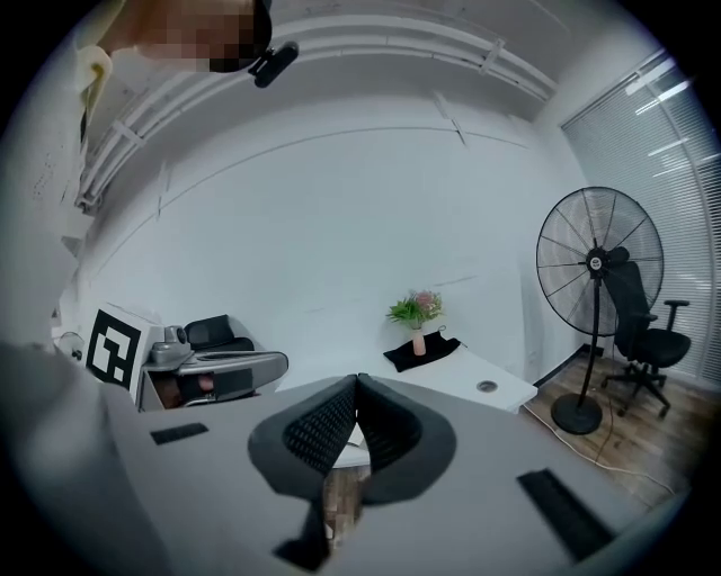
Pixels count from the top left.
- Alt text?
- Gripper's fisheye view of a room with flowers and a fan
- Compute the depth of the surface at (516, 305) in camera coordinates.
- 0.899 meters
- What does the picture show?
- It shows a wide-angle view past a dark two-jawed gripper toward a white table with a vase of flowers, with a large fan and an office chair on the right.
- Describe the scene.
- A fisheye view from a gripper shows a pale-walled room with a white table holding a vase of pink flowers and green leaves on a black cloth. To the right, a large black pedestal fan and a black office chair stand on a wood-look floor by a window with blinds. On the left are a box with a black-and-white square marker and some grey and black items, and part of a person with a blurred face is at the top.
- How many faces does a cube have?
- Six
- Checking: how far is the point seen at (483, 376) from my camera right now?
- 0.468 meters
